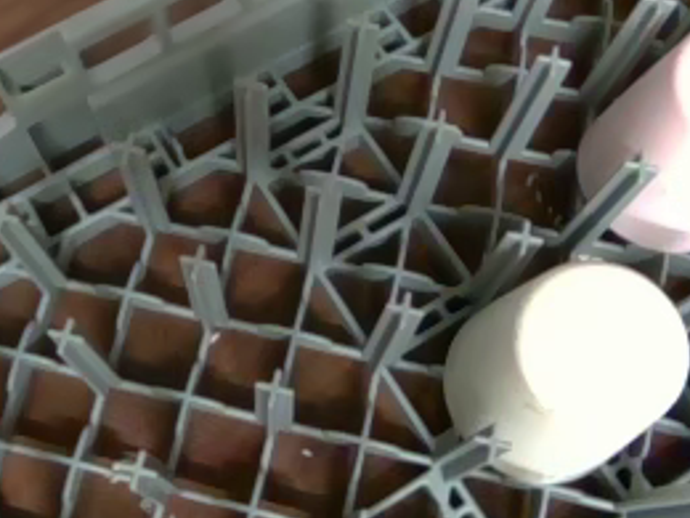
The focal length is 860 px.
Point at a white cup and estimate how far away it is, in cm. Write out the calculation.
Position in the image: (566, 359)
Edges: (491, 424), (663, 295)
Size in pixels = √((663 - 491)² + (424 - 295)²) = 215 px
True size ≈ 7.2 cm
Depth = focal length · true size / size in pixels = 860 · 7.2 / 215 = 28.8 cm
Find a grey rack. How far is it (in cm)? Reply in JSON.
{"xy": [155, 245], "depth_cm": 39.9}
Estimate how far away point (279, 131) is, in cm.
41.7
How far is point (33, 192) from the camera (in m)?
0.403
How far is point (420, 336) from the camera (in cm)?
37.6
